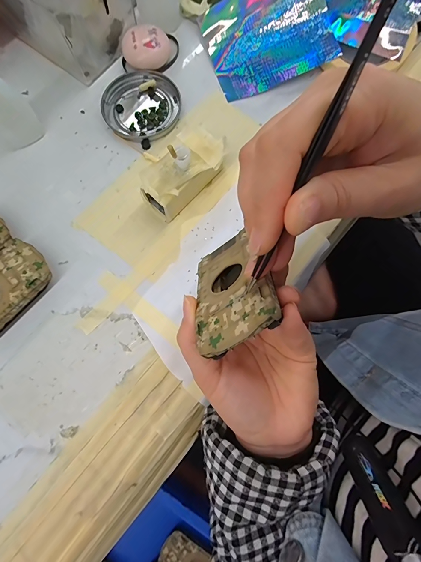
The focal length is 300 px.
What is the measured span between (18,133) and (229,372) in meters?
0.30

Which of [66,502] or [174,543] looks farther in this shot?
[174,543]

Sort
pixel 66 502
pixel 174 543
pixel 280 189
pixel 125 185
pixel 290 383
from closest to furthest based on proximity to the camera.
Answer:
pixel 280 189
pixel 290 383
pixel 66 502
pixel 125 185
pixel 174 543

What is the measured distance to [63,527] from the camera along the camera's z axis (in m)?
0.22

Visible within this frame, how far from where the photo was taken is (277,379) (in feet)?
0.67

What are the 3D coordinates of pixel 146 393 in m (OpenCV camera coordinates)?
(-0.052, 0.093, 0.244)

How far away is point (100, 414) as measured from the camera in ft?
0.80

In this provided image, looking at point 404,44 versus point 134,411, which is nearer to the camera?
point 134,411

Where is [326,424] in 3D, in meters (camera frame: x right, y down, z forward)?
(0.084, 0.104, 0.215)

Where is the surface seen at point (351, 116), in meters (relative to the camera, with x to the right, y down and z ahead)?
(0.052, -0.060, 0.109)

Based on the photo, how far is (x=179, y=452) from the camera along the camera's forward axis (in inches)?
9.62

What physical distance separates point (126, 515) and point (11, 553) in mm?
83

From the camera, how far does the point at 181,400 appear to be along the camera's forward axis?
0.24m

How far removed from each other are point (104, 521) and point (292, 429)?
16.4 cm

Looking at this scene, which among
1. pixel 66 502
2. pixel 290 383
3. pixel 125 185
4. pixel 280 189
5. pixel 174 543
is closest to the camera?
pixel 280 189

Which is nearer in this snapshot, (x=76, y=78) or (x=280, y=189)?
(x=280, y=189)

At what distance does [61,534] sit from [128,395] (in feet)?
0.35

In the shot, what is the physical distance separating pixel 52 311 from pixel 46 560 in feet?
0.61

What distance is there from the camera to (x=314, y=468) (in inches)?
7.31

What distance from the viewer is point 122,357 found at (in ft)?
0.84

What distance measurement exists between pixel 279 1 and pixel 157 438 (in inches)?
17.12

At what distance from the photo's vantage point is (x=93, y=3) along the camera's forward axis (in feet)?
0.88

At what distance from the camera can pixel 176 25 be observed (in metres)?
0.33
